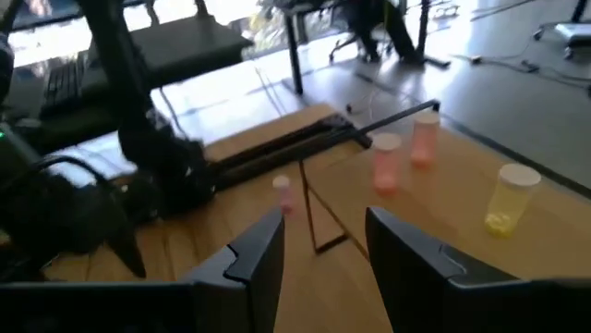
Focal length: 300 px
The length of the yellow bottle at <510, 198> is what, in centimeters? I'd guess 6.4 centimetres.
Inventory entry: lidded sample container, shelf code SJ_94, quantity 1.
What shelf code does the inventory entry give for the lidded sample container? The shelf code is SJ_94.
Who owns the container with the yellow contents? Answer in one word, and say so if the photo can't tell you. Unknown
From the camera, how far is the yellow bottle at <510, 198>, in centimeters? I'd say 23.3 centimetres.
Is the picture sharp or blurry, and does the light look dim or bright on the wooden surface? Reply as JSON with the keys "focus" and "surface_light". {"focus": "blurry", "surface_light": "dim"}
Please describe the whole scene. Several small translucent containers with pale lids, some pinkish and one yellow, stand on a wooden surface in front of two dark gripper fingers. Black equipment and a thin dark bar are on the left and middle of the surface. Behind it is a grey floor with cables, dark furniture legs and part of a person's legs.
